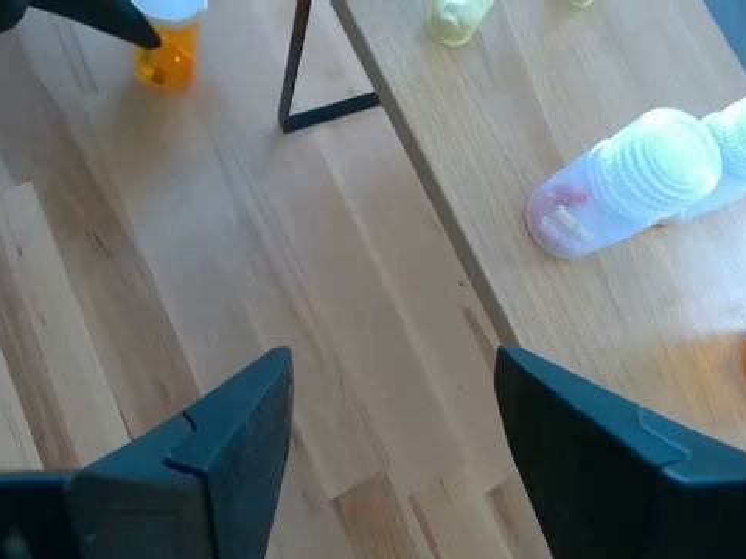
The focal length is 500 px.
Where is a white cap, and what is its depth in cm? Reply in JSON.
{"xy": [658, 170], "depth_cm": 15.2}
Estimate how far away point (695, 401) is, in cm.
21.0
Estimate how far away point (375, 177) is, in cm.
36.3
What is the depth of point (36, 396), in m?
0.28
